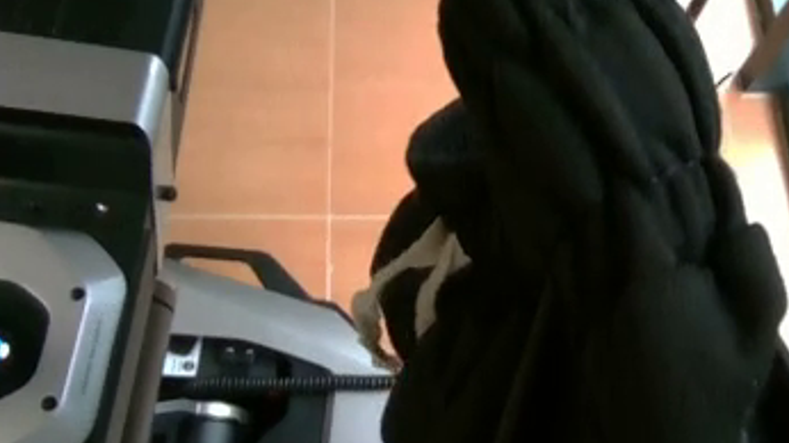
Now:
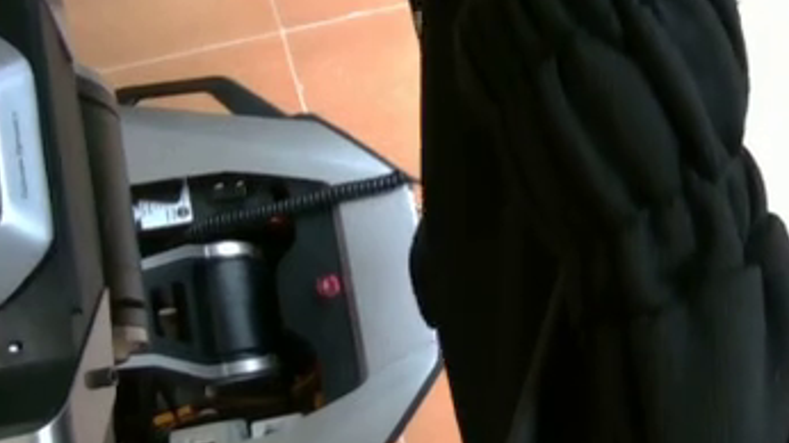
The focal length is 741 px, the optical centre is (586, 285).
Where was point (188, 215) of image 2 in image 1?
[192, 370]
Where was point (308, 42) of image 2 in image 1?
[349, 232]
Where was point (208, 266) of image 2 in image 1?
[195, 423]
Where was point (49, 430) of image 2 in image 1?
out of view
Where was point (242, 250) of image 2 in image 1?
[232, 413]
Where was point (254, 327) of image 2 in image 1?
out of view
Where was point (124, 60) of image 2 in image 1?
[181, 210]
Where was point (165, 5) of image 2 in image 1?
[233, 172]
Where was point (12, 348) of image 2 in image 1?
out of view
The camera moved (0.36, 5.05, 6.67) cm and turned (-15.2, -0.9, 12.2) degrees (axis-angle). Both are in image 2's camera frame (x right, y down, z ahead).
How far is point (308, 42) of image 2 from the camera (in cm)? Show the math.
Match in image 1: (349, 232)
Lens distortion: small
Without the rotation = (349, 232) rotated by (15.2, 0.9, -12.2) degrees = (323, 82)
Shift in y = 82 - 42 = 40 px
Pixels from centre = 82 - 285 = -203 px
Depth = (focal length * move down - pixels from centre * move ahead) / shift = (741 * 5.05 - (-203) * 6.67) / 40 = (3742.05 - (-1354.01)) / 40 = 5096.06 / 40 = 127.4 cm
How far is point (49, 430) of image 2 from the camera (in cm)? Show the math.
Match in image 1: out of view, so can't triangulate
Estimated depth ~ 31.9 cm
